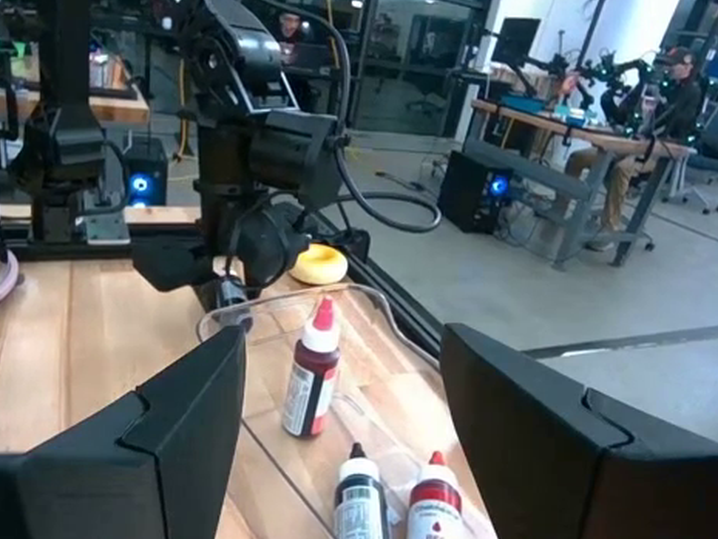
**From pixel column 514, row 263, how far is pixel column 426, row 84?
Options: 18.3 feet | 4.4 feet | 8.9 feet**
8.9 feet

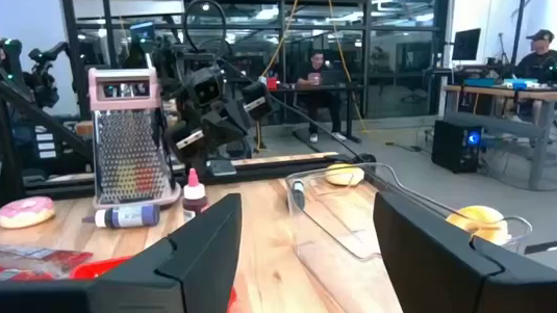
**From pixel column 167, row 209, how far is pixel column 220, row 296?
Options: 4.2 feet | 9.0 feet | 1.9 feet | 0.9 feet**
1.9 feet

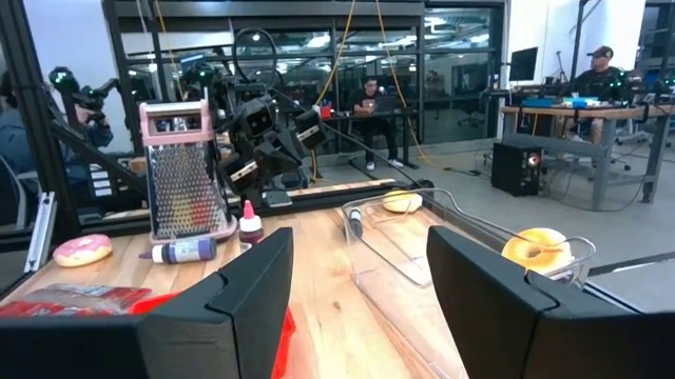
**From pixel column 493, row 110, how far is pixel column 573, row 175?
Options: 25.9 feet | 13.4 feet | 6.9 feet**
6.9 feet

